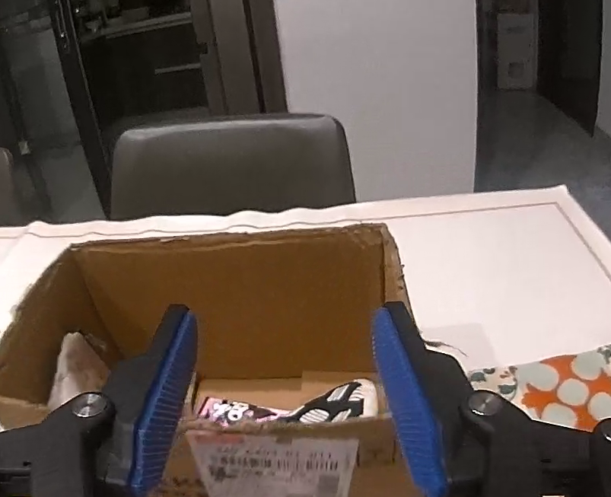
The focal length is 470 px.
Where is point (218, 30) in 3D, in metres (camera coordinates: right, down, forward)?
(-0.283, -0.710, 1.405)

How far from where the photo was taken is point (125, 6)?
3147 millimetres

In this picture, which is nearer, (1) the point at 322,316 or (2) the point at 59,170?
(1) the point at 322,316

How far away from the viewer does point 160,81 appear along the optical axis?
3140 mm

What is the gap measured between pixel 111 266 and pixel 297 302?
135mm

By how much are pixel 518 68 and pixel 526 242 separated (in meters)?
3.098

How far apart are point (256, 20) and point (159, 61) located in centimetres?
216.6

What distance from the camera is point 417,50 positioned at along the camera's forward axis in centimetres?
123.6

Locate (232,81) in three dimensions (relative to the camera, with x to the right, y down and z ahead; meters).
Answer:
(-0.243, -0.556, 1.483)

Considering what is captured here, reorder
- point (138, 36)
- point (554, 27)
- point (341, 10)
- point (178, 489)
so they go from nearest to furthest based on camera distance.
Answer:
point (178, 489)
point (341, 10)
point (554, 27)
point (138, 36)

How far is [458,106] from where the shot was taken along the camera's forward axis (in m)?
1.323

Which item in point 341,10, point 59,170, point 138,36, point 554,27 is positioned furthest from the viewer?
point 138,36

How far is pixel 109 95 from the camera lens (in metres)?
3.130

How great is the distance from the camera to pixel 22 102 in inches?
59.27

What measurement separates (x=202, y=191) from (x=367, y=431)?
52.9 centimetres

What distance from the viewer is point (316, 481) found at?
21.0 centimetres

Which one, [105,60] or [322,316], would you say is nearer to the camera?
[322,316]

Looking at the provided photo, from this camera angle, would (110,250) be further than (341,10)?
No

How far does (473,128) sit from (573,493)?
1.437m

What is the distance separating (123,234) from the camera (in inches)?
24.09

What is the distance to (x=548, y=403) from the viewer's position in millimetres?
325

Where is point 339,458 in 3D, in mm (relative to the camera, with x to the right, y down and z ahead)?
(16, 94, 194)

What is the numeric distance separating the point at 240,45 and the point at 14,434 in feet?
4.819
